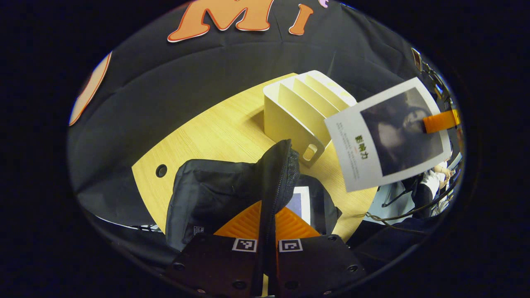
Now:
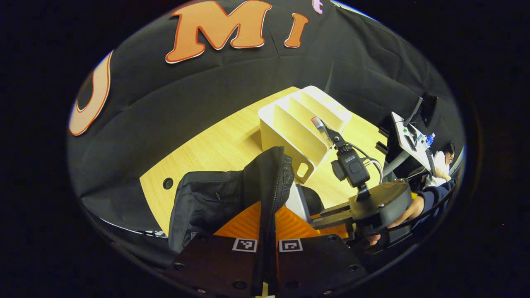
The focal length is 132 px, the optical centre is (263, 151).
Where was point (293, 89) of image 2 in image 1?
[295, 74]
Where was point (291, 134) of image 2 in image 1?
[298, 113]
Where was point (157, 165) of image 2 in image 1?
[150, 151]
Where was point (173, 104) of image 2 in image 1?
[171, 83]
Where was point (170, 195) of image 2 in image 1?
[164, 184]
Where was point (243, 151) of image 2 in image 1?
[243, 133]
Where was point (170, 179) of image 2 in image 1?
[164, 166]
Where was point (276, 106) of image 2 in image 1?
[281, 85]
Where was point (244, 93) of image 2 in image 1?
[245, 75]
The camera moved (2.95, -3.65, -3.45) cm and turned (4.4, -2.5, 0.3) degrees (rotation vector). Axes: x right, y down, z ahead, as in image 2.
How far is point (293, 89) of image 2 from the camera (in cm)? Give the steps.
In image 1: (295, 74)
Lens distortion: too large to triangulate
Depth by eye ≈ 78.9 cm
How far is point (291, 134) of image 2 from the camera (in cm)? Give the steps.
In image 1: (298, 113)
Lens distortion: too large to triangulate
Depth by eye ≈ 46.7 cm
